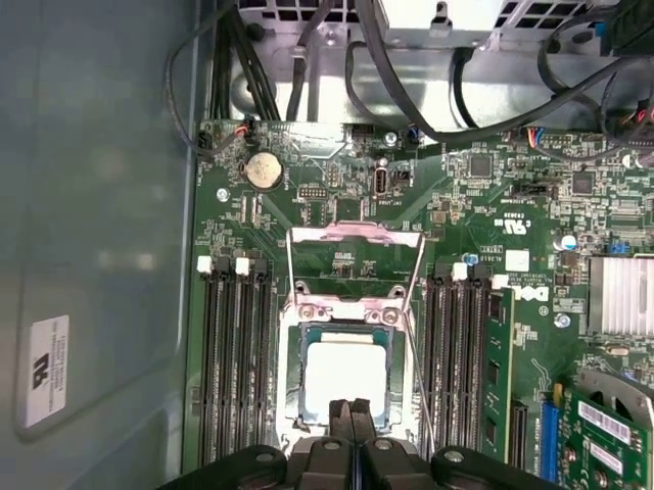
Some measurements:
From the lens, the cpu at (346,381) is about 22.0 cm away.
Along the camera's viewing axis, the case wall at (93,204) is 14.0 cm out.
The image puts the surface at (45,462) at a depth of 12.2 cm.
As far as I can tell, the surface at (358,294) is 23.0 cm from the camera.
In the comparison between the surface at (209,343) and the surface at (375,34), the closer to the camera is the surface at (375,34).
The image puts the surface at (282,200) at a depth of 23.3 cm.
